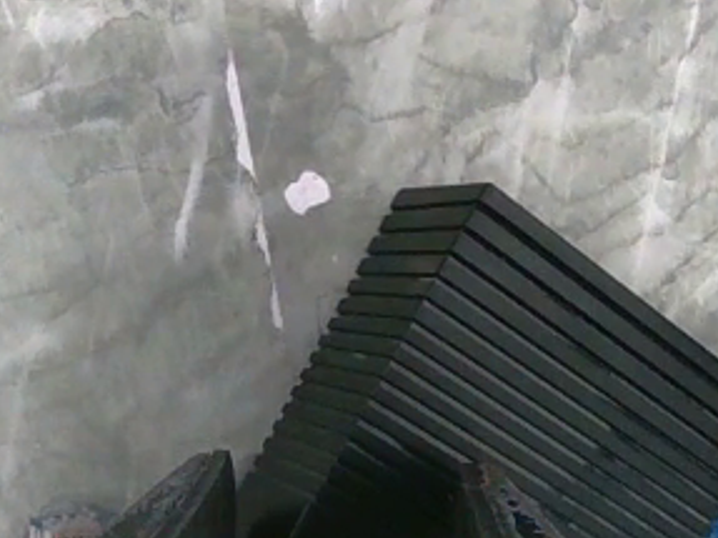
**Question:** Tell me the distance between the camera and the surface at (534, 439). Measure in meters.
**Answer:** I'd estimate 0.154 metres.

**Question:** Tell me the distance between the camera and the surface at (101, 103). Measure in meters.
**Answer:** I'd estimate 0.158 metres.

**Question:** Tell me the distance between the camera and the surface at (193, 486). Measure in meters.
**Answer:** I'd estimate 0.125 metres.

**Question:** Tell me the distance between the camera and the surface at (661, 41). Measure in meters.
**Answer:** I'd estimate 0.194 metres.

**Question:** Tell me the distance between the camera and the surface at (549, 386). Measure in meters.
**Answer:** I'd estimate 0.155 metres.

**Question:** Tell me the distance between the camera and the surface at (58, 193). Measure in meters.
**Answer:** I'd estimate 0.156 metres.

